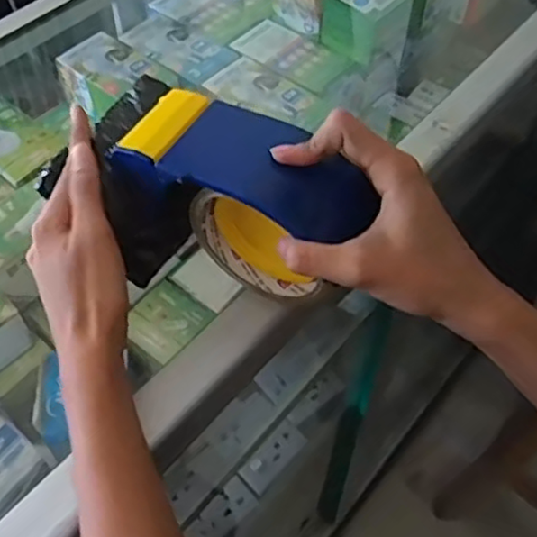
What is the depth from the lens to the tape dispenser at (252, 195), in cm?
37.2
